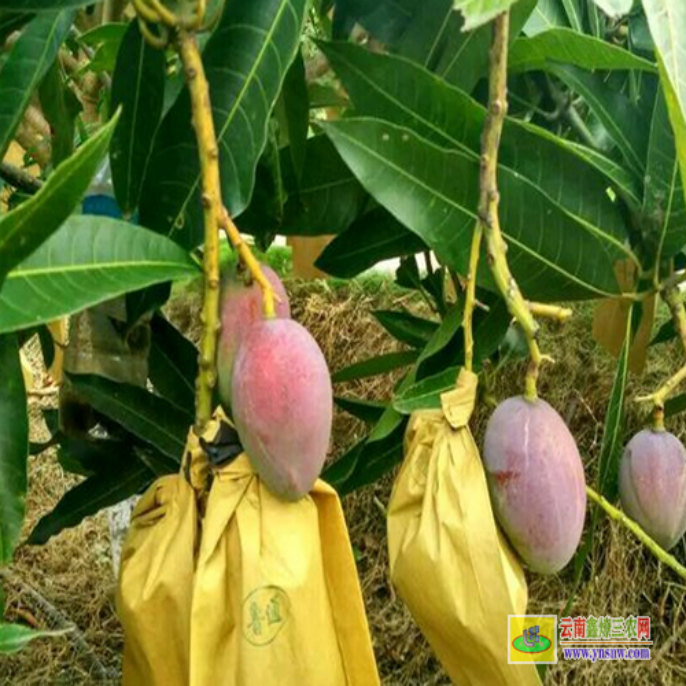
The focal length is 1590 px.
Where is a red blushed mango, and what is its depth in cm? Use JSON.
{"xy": [283, 405], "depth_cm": 94.5}
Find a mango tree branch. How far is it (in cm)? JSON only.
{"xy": [209, 221], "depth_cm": 94.0}
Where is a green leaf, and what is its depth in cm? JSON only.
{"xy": [465, 132], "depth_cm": 113.9}
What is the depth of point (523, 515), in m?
1.027
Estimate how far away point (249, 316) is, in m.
1.000
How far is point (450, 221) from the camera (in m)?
1.120
